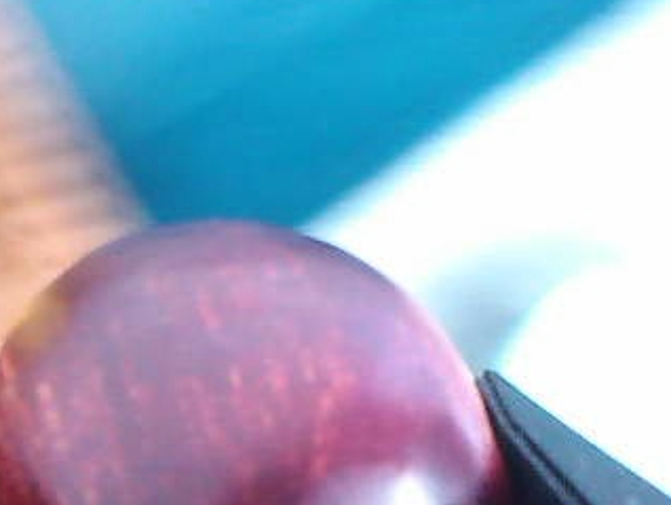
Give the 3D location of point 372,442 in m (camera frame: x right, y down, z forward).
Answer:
(0.003, 0.018, 0.091)

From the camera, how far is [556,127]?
38.8 centimetres

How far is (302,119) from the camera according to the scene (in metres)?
0.350

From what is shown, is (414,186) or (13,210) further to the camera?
(414,186)

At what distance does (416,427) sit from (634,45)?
351mm

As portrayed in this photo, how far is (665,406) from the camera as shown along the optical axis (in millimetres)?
377

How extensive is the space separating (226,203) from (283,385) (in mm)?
246

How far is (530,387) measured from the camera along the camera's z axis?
361 millimetres

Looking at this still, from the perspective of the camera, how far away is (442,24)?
378 mm

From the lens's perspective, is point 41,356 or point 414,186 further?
point 414,186

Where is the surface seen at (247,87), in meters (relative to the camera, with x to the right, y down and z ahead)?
(-0.032, -0.060, 0.345)

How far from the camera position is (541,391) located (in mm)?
362

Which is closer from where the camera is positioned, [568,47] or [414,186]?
[414,186]

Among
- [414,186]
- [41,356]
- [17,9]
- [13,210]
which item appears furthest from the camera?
[414,186]

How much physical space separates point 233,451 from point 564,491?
3.3 centimetres

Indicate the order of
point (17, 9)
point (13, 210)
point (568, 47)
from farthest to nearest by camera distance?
point (568, 47) → point (17, 9) → point (13, 210)

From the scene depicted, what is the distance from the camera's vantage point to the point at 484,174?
1.226 feet

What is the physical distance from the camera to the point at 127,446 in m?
0.089

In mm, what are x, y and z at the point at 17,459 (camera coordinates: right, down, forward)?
(-31, 20, 93)

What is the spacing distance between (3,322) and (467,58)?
20.5 cm

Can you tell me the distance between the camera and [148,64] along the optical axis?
0.335 m

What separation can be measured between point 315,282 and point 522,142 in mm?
291
